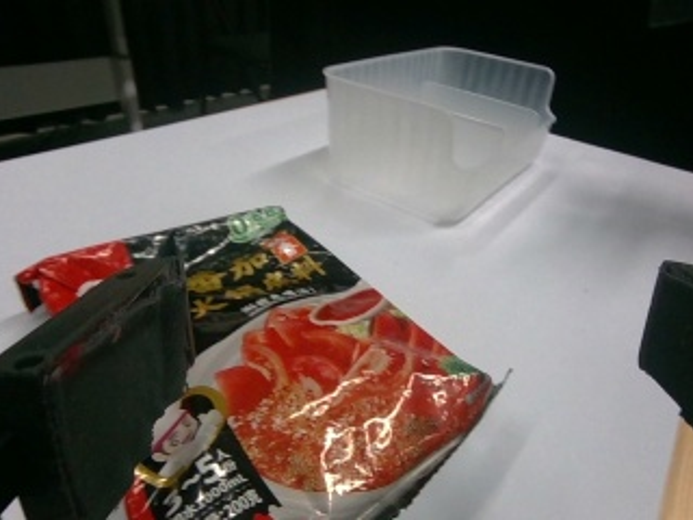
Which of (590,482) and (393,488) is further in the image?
(590,482)

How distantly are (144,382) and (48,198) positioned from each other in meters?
0.350

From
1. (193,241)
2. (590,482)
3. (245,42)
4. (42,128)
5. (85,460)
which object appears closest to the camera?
(85,460)

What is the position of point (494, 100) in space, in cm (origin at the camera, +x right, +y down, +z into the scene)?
(15.9, -17.0, 49.4)

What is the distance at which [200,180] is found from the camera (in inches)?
15.87

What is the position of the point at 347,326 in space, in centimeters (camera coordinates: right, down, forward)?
(0.1, 3.0, 21.3)

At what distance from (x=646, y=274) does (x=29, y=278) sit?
15.26 inches

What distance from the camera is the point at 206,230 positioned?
0.289 meters

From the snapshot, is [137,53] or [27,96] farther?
[137,53]

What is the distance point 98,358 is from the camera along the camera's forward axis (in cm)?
6.4

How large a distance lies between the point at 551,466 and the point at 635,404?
0.226ft

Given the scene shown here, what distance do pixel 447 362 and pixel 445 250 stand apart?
0.159 m

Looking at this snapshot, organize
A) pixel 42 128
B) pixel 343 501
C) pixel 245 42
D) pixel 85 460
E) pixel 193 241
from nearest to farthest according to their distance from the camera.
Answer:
pixel 85 460 → pixel 343 501 → pixel 193 241 → pixel 245 42 → pixel 42 128

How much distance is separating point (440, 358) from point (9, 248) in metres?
0.279

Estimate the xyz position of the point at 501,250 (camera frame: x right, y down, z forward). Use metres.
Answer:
(0.116, -0.007, 0.347)

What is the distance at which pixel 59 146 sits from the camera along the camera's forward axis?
6.391ft

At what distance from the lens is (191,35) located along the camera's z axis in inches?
92.83

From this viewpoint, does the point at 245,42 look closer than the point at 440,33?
No

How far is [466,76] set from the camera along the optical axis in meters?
0.512

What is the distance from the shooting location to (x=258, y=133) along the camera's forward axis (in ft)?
1.656

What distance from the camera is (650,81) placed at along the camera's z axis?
603mm

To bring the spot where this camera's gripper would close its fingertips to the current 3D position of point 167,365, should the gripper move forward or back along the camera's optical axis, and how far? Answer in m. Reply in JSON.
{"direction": "back", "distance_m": 0.030}

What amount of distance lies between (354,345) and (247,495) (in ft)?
0.237

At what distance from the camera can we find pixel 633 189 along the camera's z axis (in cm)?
46.1

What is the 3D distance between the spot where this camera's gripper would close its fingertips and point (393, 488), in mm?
84

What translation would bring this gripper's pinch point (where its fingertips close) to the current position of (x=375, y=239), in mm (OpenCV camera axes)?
(6, -23, 233)

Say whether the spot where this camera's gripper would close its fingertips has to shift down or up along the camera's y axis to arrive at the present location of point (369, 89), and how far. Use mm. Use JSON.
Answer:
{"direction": "up", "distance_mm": 133}
